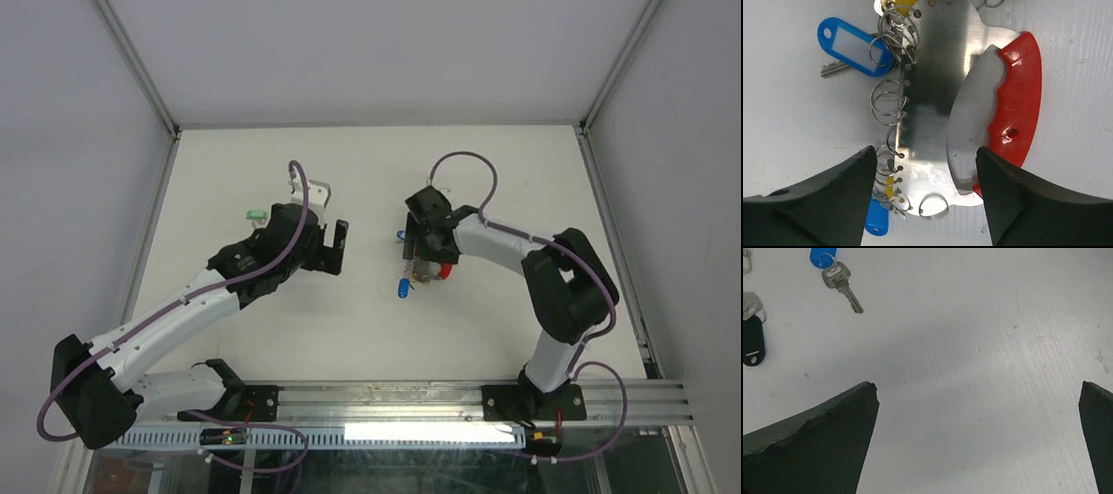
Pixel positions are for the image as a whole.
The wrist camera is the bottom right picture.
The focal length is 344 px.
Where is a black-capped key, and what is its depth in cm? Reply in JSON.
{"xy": [751, 340], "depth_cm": 30.1}
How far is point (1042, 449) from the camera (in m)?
0.308
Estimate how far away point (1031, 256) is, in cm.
31.6
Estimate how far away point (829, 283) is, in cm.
31.2
